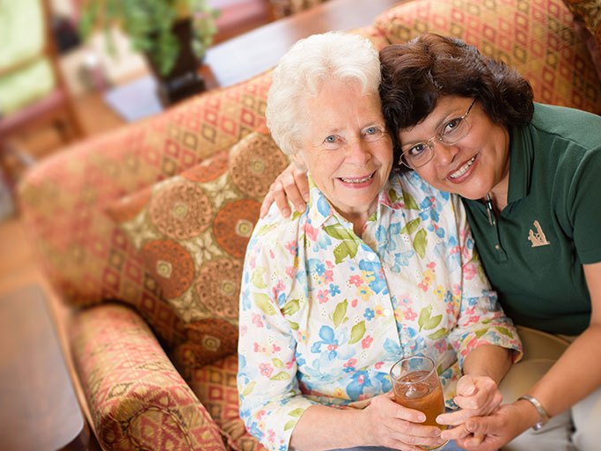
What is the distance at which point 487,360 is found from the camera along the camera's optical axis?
1.27 meters

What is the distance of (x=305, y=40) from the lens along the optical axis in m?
1.24

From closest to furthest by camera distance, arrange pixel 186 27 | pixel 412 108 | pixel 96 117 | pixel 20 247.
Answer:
pixel 412 108
pixel 186 27
pixel 20 247
pixel 96 117

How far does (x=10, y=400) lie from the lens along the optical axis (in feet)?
5.09

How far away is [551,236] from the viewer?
123cm

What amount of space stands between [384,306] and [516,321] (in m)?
0.36

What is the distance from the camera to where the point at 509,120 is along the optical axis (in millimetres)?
1220

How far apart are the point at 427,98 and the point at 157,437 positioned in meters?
0.84

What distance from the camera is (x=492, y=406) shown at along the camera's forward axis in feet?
3.71

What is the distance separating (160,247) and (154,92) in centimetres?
106

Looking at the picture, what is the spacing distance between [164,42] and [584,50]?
4.17 ft

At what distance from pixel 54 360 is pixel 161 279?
1.18ft

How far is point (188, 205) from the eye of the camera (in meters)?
1.51

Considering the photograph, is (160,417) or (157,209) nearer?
(160,417)

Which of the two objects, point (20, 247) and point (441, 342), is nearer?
point (441, 342)

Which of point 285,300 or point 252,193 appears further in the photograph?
point 252,193

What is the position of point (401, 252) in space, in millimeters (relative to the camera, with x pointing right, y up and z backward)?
(215, -57, -1308)

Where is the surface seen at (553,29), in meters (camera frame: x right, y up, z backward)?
(0.63, 0.49, -1.54)

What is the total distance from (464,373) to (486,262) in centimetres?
24

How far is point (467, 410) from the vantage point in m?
1.11

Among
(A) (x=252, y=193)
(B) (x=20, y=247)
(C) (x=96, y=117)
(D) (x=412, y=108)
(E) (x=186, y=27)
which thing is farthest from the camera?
(C) (x=96, y=117)

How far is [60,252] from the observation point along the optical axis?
1656mm

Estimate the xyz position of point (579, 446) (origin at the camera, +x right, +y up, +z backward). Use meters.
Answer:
(0.58, -0.46, -1.27)
